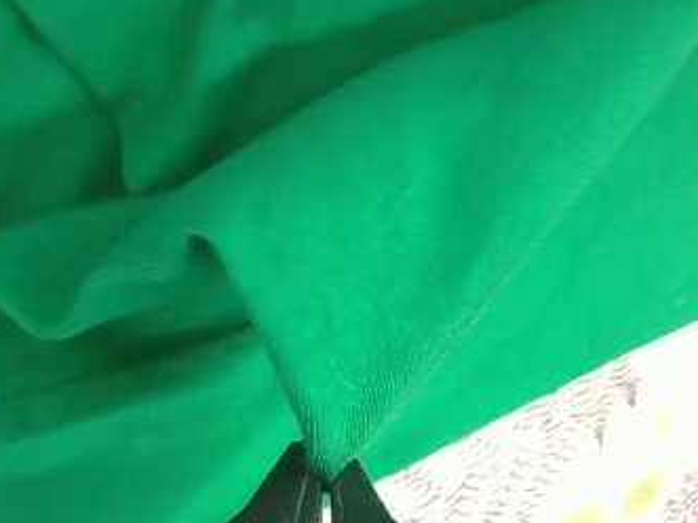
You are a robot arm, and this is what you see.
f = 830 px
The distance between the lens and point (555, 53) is 17 cm.
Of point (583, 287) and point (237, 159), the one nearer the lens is point (237, 159).
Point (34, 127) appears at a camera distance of 15 cm.
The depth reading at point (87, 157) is 15 cm.
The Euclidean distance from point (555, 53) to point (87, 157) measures 9 cm.
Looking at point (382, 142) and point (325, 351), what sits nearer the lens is point (325, 351).
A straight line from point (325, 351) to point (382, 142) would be 4 cm long.
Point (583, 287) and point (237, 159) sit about 13 cm from each other.
